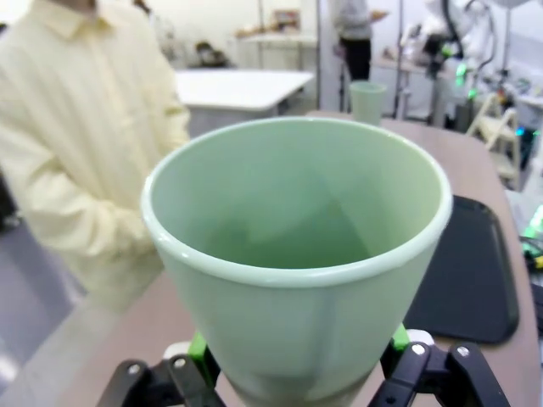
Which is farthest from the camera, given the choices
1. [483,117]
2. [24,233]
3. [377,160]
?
[24,233]

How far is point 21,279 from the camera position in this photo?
140.9cm

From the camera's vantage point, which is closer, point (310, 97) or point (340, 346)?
point (340, 346)

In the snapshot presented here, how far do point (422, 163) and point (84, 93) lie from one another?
54.4 cm

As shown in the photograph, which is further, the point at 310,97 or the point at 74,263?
the point at 310,97

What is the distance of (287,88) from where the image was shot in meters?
1.235

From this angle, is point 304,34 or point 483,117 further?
point 304,34

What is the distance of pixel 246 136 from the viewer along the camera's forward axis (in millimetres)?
113

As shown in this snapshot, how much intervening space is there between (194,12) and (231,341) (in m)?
4.837

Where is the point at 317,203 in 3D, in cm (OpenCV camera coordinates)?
(1.9, -0.3, 12.9)

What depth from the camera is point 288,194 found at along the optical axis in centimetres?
12.8

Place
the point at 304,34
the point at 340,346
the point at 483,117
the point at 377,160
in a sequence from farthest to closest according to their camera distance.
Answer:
the point at 304,34
the point at 483,117
the point at 377,160
the point at 340,346

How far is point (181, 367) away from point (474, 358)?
10.0 centimetres

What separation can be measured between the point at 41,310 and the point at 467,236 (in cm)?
182.5

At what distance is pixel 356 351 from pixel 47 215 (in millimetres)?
542

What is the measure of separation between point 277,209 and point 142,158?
524 millimetres

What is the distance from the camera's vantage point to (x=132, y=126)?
0.542m

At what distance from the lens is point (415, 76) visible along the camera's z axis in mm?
2205

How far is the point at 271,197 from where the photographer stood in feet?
0.416

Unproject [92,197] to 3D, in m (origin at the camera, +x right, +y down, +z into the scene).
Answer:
(-0.336, -0.021, 0.512)

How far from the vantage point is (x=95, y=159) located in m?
0.492

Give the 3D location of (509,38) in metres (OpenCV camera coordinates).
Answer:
(2.014, -1.451, 1.756)

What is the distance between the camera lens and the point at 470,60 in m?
1.672
